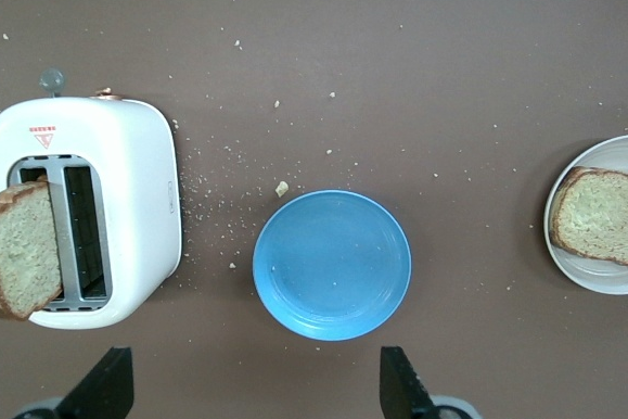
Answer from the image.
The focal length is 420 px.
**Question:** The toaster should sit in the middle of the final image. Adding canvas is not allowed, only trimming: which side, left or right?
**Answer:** right

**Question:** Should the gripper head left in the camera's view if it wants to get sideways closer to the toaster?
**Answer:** yes

